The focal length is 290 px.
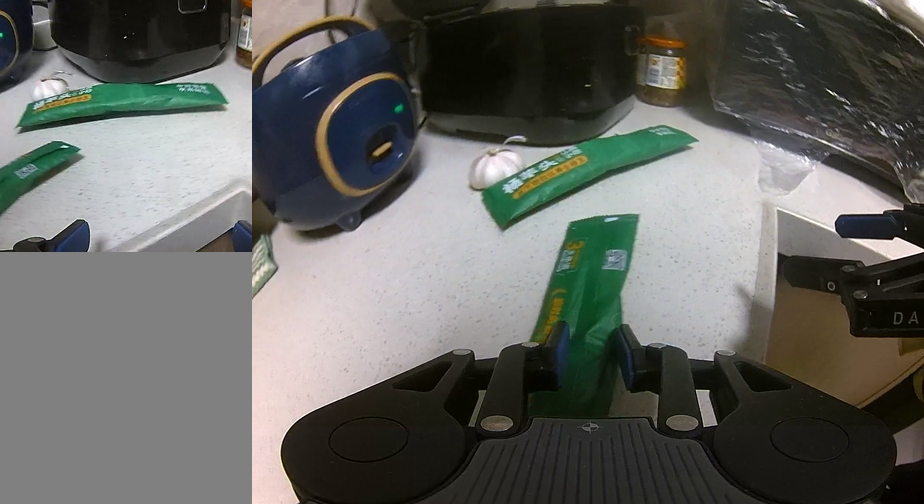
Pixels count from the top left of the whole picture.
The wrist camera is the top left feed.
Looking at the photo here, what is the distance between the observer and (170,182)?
0.794 feet

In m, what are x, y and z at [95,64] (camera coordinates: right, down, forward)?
(-0.044, -0.087, 0.408)

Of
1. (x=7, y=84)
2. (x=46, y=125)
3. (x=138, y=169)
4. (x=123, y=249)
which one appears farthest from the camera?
(x=7, y=84)

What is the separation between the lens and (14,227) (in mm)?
214

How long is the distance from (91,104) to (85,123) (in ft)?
0.091

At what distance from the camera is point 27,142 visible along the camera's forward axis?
12.60 inches

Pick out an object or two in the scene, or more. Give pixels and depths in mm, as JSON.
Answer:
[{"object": "wrapper", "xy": [27, 171], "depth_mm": 249}, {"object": "black rice cooker", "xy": [144, 21], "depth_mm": 350}]

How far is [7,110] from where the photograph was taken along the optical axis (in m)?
0.395

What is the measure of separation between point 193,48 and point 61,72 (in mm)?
226

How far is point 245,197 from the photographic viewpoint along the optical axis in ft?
0.729

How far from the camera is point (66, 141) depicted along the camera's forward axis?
31.2 cm

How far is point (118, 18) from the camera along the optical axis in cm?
35.5

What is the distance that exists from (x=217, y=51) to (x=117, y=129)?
216 mm

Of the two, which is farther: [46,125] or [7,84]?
[7,84]

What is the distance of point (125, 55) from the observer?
374 mm

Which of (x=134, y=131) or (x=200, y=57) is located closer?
(x=134, y=131)

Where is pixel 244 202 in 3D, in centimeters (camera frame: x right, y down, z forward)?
(9.9, 6.4, 22.5)

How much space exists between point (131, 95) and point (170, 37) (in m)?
0.105
